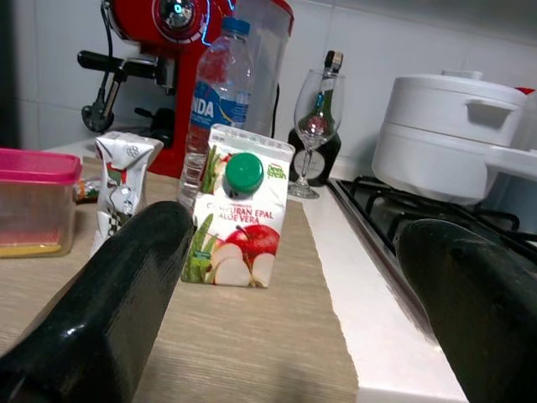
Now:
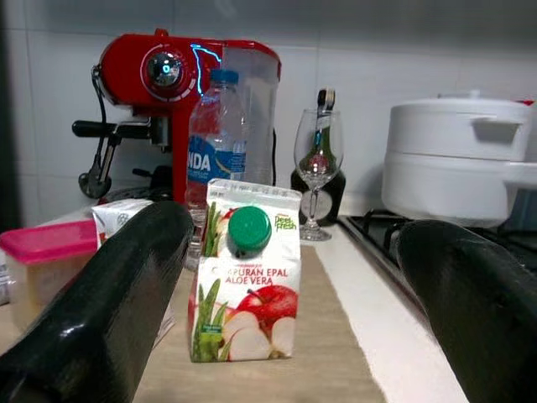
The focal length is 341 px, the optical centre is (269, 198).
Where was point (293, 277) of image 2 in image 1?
[277, 220]
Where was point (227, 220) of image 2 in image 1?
[225, 163]
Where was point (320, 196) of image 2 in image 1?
[313, 156]
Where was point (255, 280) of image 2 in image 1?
[244, 219]
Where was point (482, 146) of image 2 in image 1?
[472, 127]
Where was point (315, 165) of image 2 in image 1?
[313, 126]
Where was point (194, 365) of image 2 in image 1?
[183, 284]
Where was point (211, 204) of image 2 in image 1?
[212, 146]
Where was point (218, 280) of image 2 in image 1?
[212, 214]
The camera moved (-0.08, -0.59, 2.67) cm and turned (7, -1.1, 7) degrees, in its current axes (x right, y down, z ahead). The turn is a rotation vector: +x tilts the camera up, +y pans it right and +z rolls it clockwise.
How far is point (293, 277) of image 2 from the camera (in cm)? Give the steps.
In image 1: (277, 220)
Lens distortion: small
With the camera's turn undone = (277, 220) rotated by (-7, 1.1, -7) degrees = (289, 261)
Parallax in y = 261 - 277 = -16 px
Pixels from centre = 261 - 198 = 63 px
Depth = (focal length * move down - pixels from centre * move ahead) / parallax = (341 * (-0.59) - 63 * 2.67) / (-16) = (-201.19 - 168.21) / (-16) = -369.4 / (-16) = 23.1 cm
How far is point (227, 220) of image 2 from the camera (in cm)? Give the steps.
In image 1: (225, 163)
Lens distortion: small
With the camera's turn undone = (225, 163) rotated by (-7, 1.1, -7) degrees = (230, 210)
Parallax in y = 210 - 220 = -10 px
Pixels from centre = 210 - 198 = 12 px
Depth = (focal length * move down - pixels from centre * move ahead) / parallax = (341 * (-0.59) - 12 * 2.67) / (-10) = (-201.19 - 32.04) / (-10) = -233.23 / (-10) = 23.3 cm
